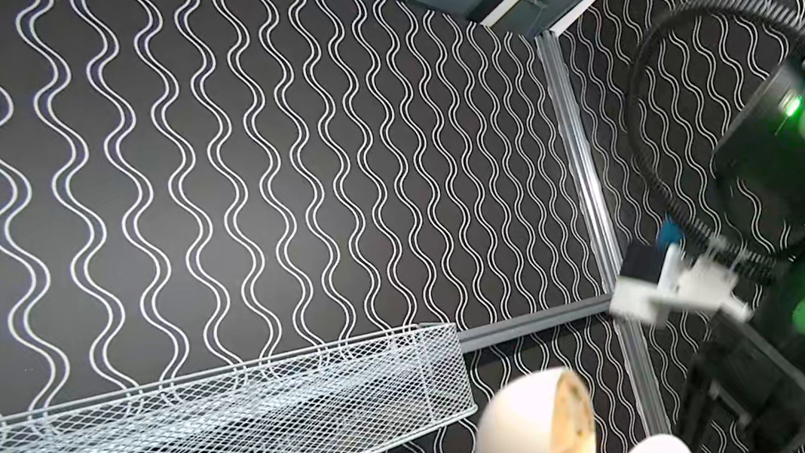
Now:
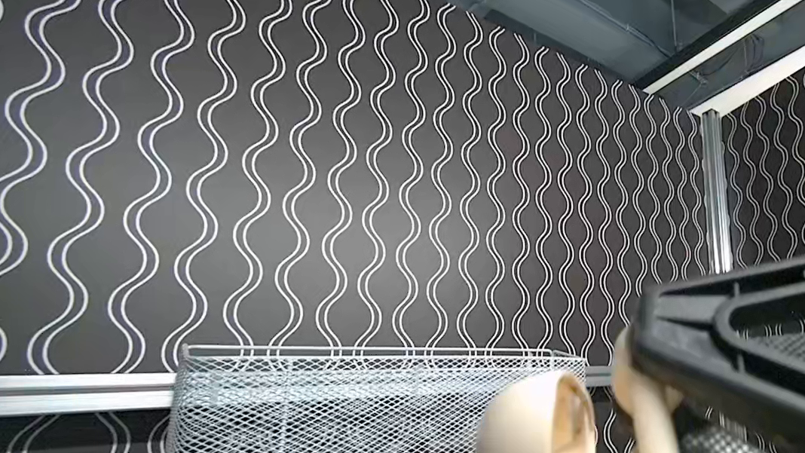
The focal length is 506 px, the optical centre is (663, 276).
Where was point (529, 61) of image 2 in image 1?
[308, 1]
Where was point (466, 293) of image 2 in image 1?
[296, 287]
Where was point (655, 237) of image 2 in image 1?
[512, 179]
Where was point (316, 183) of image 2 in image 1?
[37, 197]
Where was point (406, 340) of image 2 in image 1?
[230, 357]
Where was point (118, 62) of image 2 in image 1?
out of view
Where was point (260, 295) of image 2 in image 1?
out of view
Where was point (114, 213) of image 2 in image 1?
out of view
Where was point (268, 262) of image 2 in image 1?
out of view
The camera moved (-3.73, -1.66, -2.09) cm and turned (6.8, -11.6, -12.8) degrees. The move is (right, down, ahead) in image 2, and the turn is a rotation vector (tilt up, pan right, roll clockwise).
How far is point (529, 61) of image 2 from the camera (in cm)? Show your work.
Match in image 1: (308, 1)
Lens distortion: small, but non-square pixels can throw off triangulation
Estimated depth ≈ 87.2 cm
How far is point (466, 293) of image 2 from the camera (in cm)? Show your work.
Match in image 1: (296, 287)
Lens distortion: small
Without the rotation = (296, 287) rotated by (-6.8, 11.6, 12.8) degrees = (433, 280)
Parallax in x = 433 − 466 = -33 px
Pixels from centre = 433 − 663 = -230 px
Depth = (focal length × move right − pixels from centre × move ahead) ÷ parallax = (506 × (-3.73) − (-230) × (-2.09)) ÷ (-33) = (-1887.38 − 480.7) ÷ (-33) = -2368.08 ÷ (-33) = 71.8 cm
